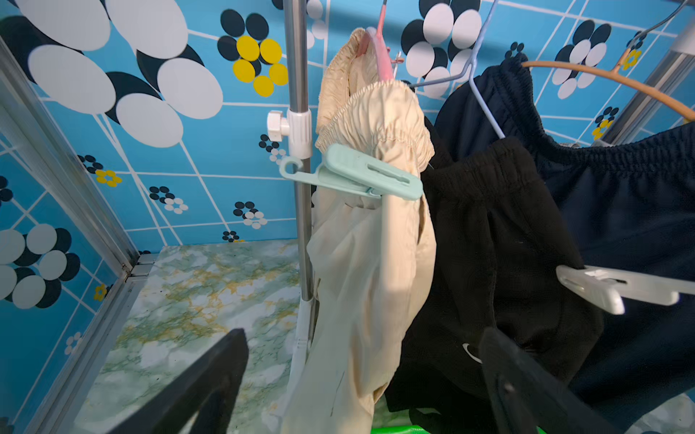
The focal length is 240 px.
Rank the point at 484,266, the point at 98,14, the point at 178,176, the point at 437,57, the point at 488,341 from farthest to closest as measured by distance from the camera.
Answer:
the point at 178,176, the point at 437,57, the point at 98,14, the point at 484,266, the point at 488,341

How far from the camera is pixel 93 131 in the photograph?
1.345 ft

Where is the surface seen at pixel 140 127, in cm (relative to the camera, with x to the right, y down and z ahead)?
(-38.0, -12.4, 42.1)

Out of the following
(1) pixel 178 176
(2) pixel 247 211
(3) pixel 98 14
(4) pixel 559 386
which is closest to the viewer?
(4) pixel 559 386

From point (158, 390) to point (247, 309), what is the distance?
0.542 feet

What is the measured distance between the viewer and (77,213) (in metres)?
0.449

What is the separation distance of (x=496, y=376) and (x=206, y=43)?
1.613ft

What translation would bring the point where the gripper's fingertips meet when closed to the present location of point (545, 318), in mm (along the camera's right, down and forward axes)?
(142, 32, 90)

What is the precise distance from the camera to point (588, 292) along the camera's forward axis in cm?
15.0

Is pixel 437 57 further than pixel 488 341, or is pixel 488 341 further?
pixel 437 57

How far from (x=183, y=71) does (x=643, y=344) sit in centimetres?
70.8

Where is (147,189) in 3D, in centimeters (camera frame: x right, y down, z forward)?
(-42.9, -2.7, 49.2)

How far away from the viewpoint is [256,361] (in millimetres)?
443

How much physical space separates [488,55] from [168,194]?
0.697 m

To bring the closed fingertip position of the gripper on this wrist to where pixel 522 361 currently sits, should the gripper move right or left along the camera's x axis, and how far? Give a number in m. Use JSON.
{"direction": "right", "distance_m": 0.051}

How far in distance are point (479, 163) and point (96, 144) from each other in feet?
1.983

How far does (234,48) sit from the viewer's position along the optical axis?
1.247 ft

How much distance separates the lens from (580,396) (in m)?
0.328

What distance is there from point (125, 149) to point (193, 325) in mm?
331

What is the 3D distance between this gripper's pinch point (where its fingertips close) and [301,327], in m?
0.411

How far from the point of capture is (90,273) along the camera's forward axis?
1.585ft

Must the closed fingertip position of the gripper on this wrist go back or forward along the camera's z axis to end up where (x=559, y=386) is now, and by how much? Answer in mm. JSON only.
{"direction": "back", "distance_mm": 28}

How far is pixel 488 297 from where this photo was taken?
205 mm

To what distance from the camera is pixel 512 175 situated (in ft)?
0.668

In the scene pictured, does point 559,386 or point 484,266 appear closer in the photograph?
point 559,386

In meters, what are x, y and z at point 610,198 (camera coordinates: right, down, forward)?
(0.284, -0.006, 0.274)

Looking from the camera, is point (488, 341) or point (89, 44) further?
point (89, 44)
